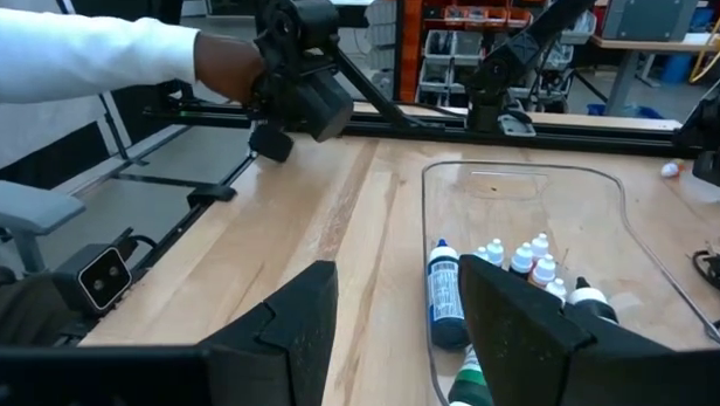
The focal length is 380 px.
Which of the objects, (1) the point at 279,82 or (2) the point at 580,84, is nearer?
(1) the point at 279,82

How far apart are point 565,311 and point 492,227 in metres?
0.379

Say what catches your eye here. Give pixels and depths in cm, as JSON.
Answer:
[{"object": "white sleeve", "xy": [87, 53], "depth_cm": 40.6}]

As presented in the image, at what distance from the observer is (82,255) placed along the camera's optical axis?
0.314m

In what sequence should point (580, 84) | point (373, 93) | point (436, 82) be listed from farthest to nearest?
point (580, 84) > point (436, 82) > point (373, 93)

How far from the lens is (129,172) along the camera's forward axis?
230.0cm

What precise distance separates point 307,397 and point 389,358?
233 mm

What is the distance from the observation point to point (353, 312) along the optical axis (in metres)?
0.327

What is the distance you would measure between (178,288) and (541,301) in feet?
1.147

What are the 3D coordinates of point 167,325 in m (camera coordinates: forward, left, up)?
(0.314, 0.161, -0.103)

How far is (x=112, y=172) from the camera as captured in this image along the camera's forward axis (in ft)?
7.357

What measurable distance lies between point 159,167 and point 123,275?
7.426 feet

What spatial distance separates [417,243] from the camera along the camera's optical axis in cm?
40.8

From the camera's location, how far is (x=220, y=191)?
490 millimetres

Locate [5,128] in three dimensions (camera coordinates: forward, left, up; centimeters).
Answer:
(179.2, 168.1, 35.5)

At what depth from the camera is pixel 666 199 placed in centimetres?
48.1

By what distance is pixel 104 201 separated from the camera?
6.590 feet

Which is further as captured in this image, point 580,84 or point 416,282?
point 580,84
